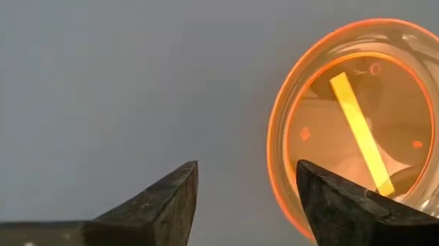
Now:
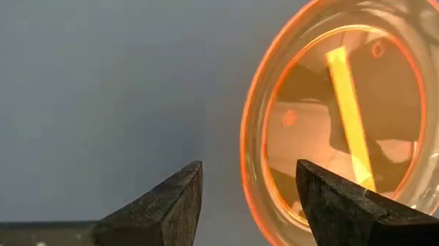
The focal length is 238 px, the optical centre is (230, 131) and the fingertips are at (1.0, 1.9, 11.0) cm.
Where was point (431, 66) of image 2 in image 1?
[429, 76]
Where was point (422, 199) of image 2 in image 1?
[435, 194]
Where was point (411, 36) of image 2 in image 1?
[403, 55]
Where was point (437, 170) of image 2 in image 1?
out of view
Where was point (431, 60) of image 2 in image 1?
[427, 71]
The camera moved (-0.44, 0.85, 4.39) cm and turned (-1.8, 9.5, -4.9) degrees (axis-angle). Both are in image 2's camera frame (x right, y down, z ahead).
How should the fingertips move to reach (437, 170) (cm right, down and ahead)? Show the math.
Same point in image 1: out of view, so can't triangulate
Estimated depth: about 16.2 cm
Right of the camera: about 14.3 cm
Down from the camera: about 2.7 cm
Offset = (right, down, depth) - fingertips = (14.3, 2.7, 16.2) - (1.0, 1.9, 11.0) = (13.3, 0.8, 5.2) cm
Between the fingers? no
